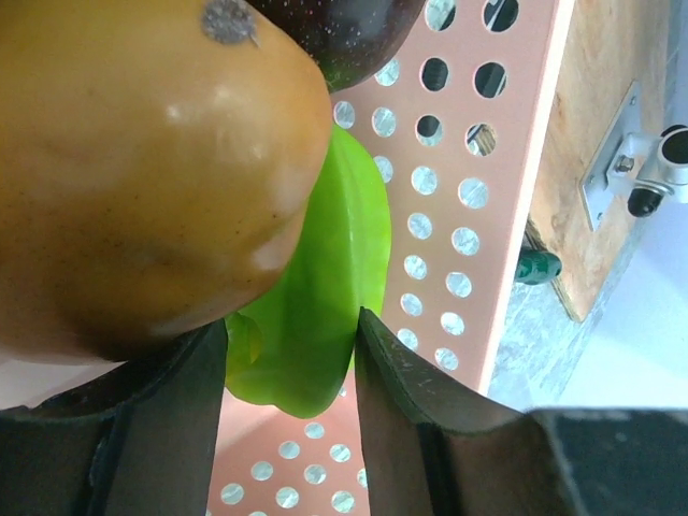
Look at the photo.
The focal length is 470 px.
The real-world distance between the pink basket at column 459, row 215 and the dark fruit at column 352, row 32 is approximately 2.5 in.
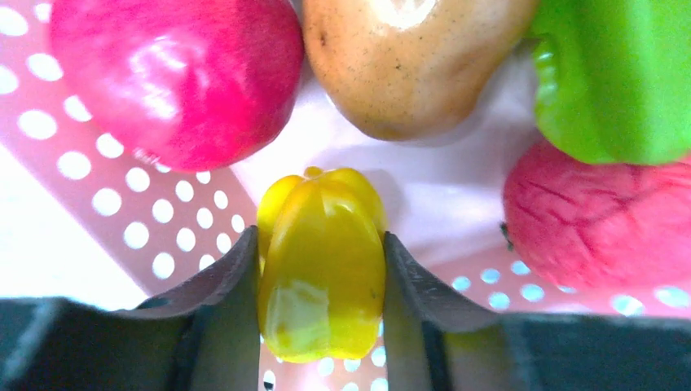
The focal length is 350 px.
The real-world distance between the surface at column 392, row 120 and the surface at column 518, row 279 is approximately 4.1 in.
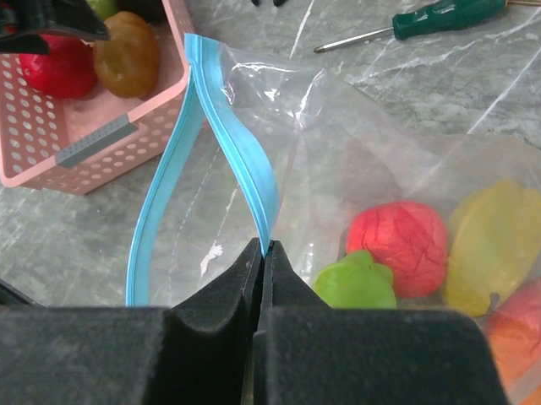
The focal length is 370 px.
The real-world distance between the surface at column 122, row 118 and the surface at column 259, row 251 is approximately 9.2 in.
